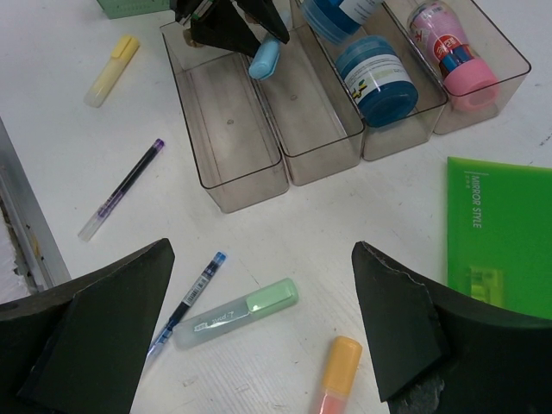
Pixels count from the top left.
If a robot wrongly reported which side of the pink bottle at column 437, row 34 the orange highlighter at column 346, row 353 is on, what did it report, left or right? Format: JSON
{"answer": "right"}

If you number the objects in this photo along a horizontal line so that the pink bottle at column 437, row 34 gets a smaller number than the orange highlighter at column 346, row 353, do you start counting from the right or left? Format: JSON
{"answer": "right"}

